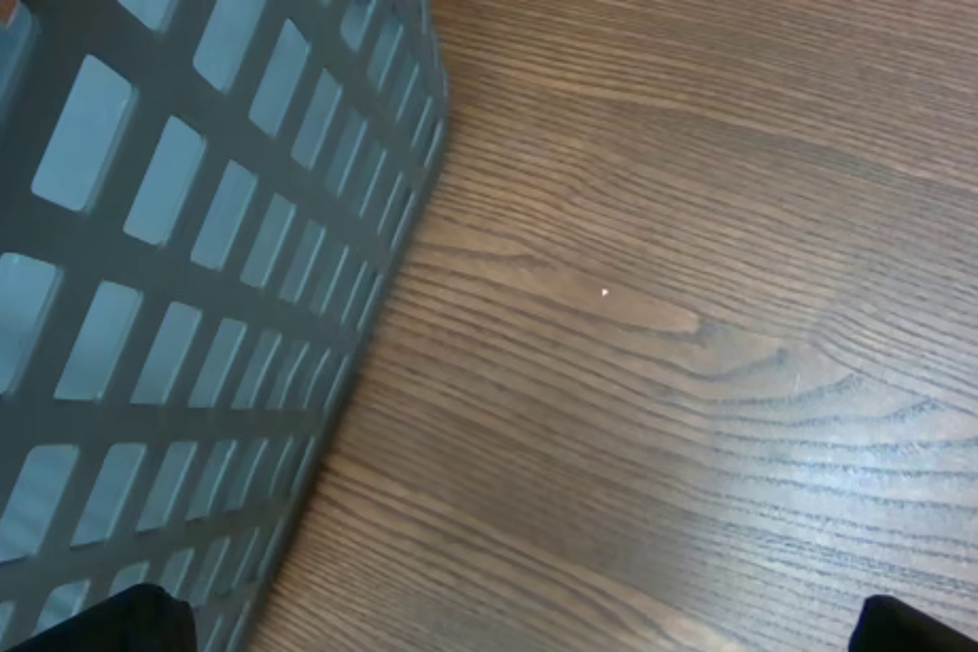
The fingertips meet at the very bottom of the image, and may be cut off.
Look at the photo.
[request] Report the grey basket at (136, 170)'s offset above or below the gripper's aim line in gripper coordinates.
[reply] Up by 50 millimetres
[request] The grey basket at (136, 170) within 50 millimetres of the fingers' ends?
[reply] No
